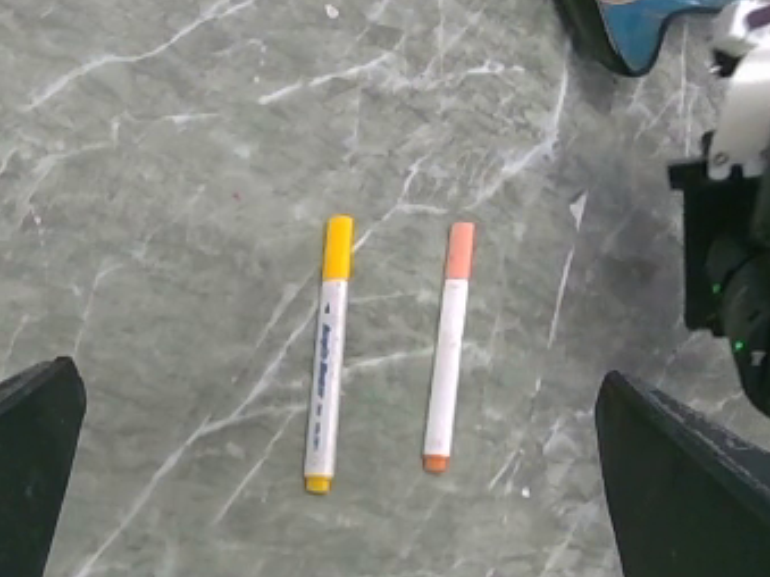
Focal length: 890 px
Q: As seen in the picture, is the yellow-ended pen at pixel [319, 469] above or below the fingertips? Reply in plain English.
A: In the picture, the yellow-ended pen at pixel [319, 469] is below the fingertips.
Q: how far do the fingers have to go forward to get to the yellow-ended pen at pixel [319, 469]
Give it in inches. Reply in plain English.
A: Roughly 4 inches.
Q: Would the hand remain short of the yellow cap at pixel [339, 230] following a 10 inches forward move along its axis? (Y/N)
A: N
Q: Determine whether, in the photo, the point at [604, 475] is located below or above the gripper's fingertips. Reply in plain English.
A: The point at [604, 475] appears below the gripper's fingertips in the photo.
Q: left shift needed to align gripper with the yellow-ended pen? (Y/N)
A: Y
